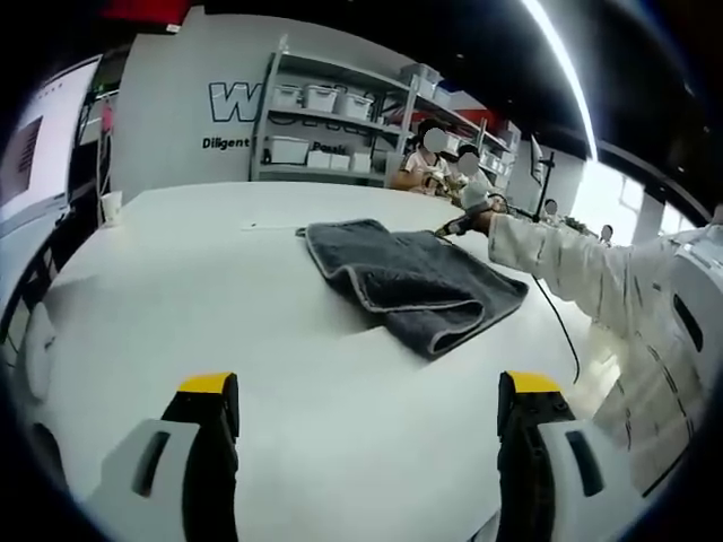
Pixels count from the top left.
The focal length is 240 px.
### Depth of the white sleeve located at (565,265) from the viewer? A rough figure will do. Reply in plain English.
About 14 inches.

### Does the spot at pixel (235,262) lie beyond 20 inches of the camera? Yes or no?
no

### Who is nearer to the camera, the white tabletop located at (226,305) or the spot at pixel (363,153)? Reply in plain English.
The white tabletop located at (226,305), by the look of it.

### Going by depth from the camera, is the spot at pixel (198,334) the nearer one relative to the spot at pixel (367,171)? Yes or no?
yes

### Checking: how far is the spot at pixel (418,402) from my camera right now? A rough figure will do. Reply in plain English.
Estimated at 8 inches.

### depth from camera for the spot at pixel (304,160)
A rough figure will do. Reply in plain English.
88 inches, roughly.

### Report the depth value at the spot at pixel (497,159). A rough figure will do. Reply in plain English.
That's 144 inches.

